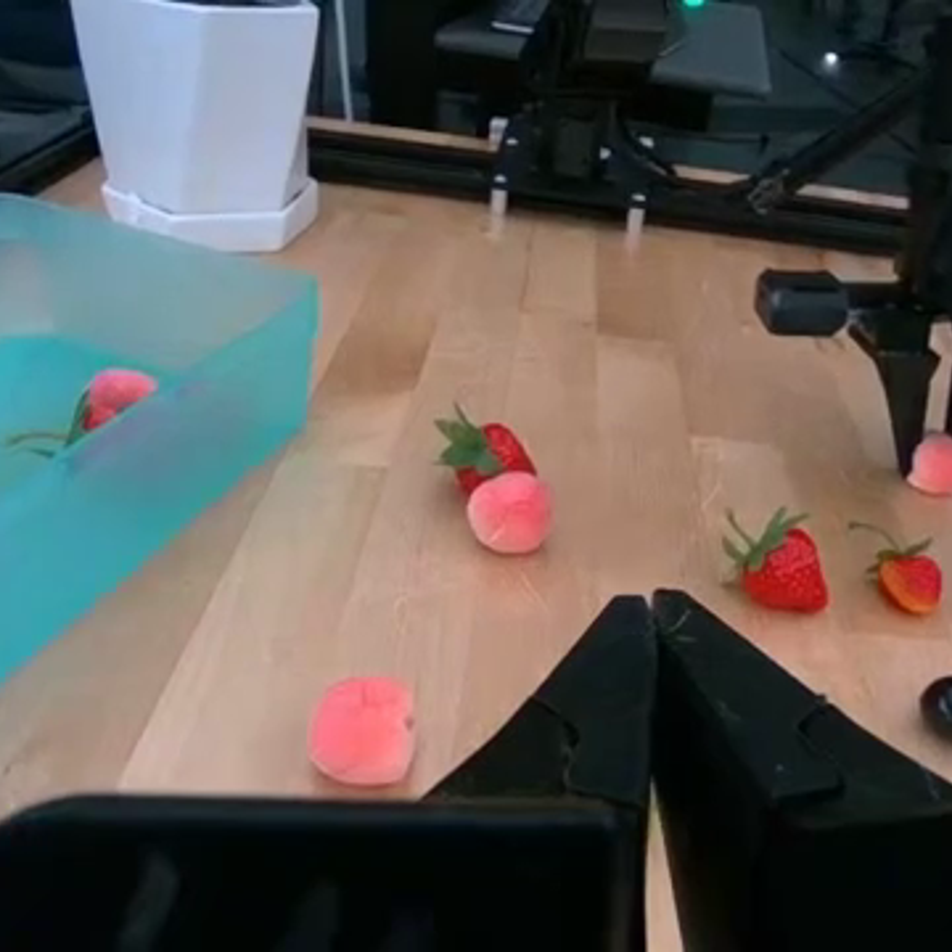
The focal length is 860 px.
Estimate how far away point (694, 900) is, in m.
0.08
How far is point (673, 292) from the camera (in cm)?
58.5
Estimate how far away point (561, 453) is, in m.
0.41
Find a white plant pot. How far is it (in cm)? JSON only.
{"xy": [199, 70], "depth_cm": 46.1}
